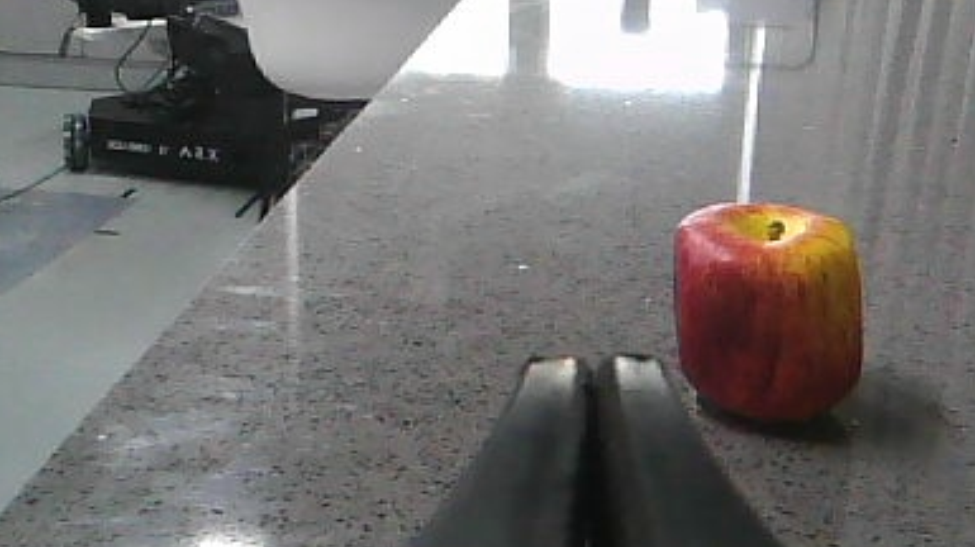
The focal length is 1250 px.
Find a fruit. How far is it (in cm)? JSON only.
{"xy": [766, 274], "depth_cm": 40.5}
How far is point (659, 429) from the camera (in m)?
0.109
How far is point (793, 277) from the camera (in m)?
0.404
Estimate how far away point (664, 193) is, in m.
0.666
